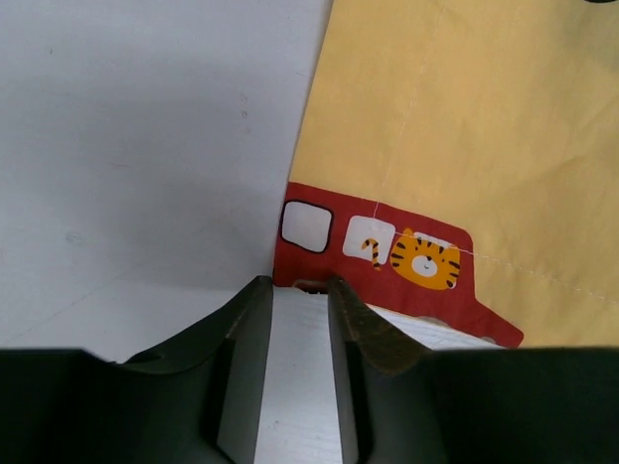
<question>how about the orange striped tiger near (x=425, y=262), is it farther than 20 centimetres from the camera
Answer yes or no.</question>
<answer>No</answer>
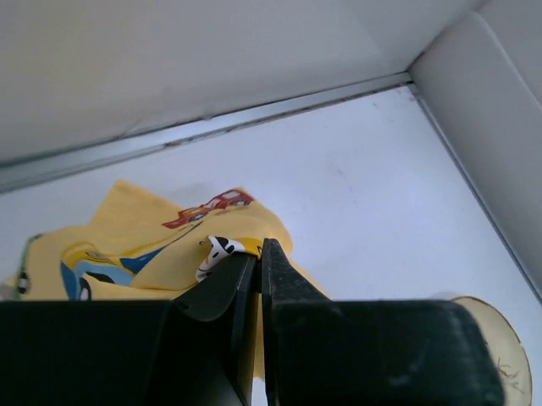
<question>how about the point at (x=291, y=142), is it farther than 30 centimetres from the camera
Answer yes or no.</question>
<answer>Yes</answer>
